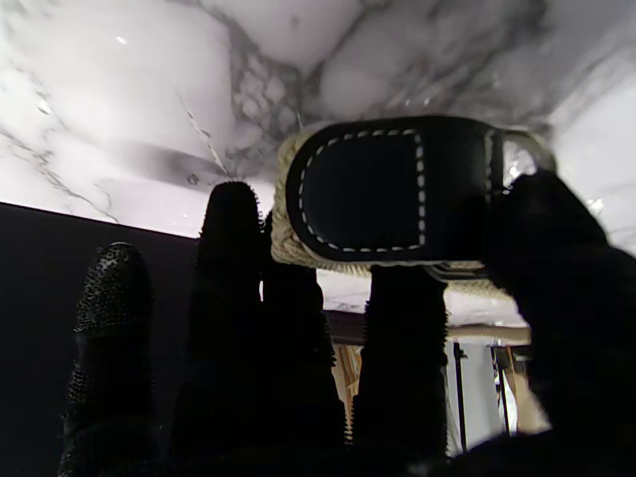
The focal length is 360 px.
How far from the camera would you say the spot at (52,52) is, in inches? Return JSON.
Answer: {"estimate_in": 3.1}
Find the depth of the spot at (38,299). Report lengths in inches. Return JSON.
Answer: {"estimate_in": 5.8}
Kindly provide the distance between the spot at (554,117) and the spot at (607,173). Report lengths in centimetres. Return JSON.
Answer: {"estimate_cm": 4.9}
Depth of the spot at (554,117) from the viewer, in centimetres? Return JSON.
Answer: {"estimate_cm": 10.5}
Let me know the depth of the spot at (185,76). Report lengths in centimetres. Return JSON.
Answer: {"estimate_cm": 8.7}
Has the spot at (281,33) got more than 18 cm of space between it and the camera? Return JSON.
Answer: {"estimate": false}
